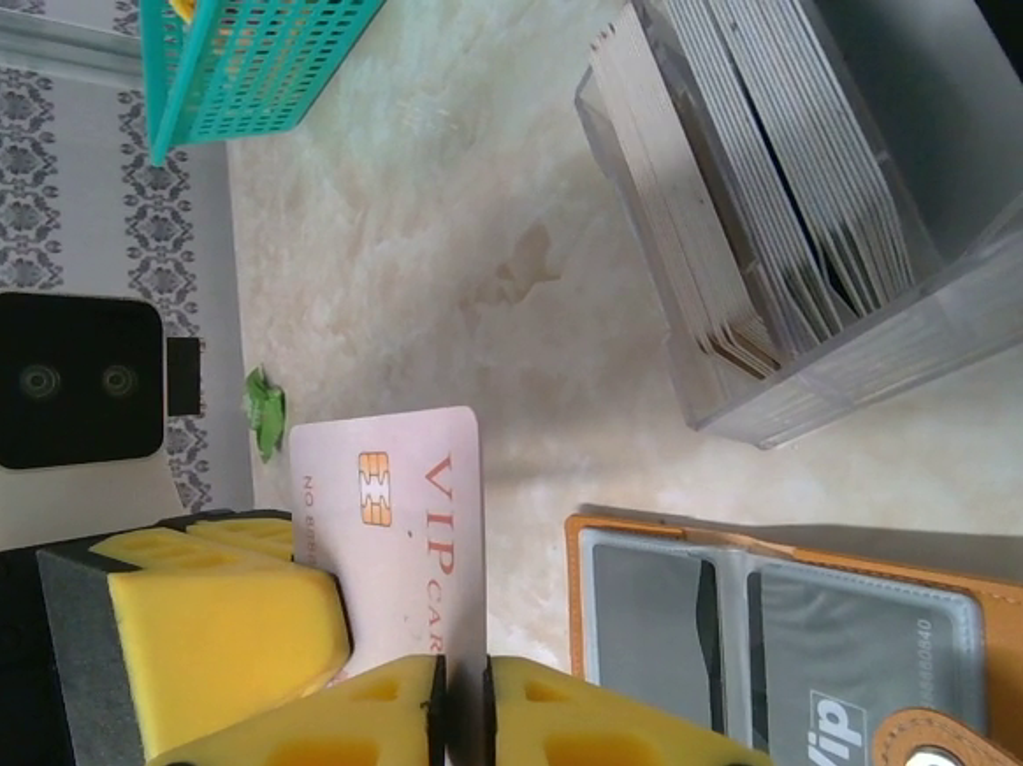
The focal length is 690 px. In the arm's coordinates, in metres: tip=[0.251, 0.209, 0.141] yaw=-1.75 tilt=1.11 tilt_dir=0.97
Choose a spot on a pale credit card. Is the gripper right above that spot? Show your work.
Pale credit card: pixel (399, 510)
Going straight down, the gripper lands at: (932, 571)
Error right in the picture ≈ -0.012 m
Error up in the picture ≈ 0.023 m
Picture right, in the arm's axes = (cos(yaw), sin(yaw)) = (cos(-1.75), sin(-1.75)) = (-0.178, -0.984)
Picture up, in the arm's axes = (-sin(yaw), cos(yaw)) = (0.984, -0.178)
Move = error right × picture right + error up × picture up = -0.012 × (-0.178, -0.984) + 0.023 × (0.984, -0.178) = (0.025, 0.008) m
New position = tip + move = (0.251, 0.209) + (0.025, 0.008) = (0.276, 0.217) m
Distance to move = √(0.025² + 0.008²) = 0.026 m
Lined up (within 0.02 m)? 0.026 ≥ 0.02, so no
